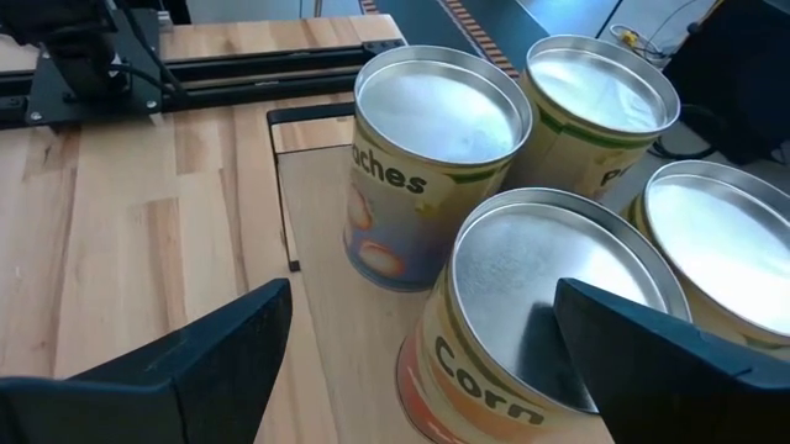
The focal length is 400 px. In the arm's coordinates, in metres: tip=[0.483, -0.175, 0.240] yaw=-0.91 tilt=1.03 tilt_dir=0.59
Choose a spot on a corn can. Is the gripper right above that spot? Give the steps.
Corn can: at (531, 322)
Where the gripper would land: (427, 304)
Gap right in the image ≈ 0.024 m
Gap up in the image ≈ -0.010 m
Image right, in the arm's axes = (cos(yaw), sin(yaw)) = (cos(-0.91), sin(-0.91)) = (0.614, -0.790)
Image up, in the arm's axes = (-sin(yaw), cos(yaw)) = (0.790, 0.614)
Move = gap right * image right + gap up * image up = 0.024 * (0.614, -0.790) + (-0.010) * (0.790, 0.614) = (0.007, -0.025) m
Goal = tip + move = (0.483, -0.175) + (0.007, -0.025) = (0.490, -0.200) m
Distance to move = sqrt(0.007^2 + (-0.025)^2) = 0.026 m
Lined up (within 0.02 m)? 0.026 >= 0.02, so no
